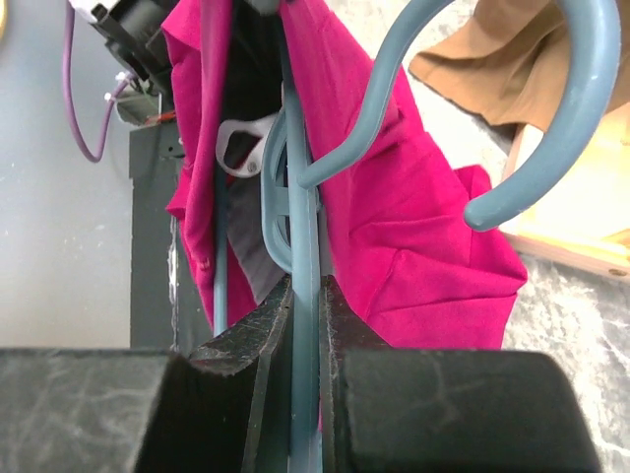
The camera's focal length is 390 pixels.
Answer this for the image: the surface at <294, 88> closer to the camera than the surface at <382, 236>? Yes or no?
Yes.
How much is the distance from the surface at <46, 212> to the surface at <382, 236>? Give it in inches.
16.7
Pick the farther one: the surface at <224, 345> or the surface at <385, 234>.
surface at <385, 234>
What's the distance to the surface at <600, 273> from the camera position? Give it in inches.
13.9
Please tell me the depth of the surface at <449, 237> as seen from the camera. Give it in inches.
14.0
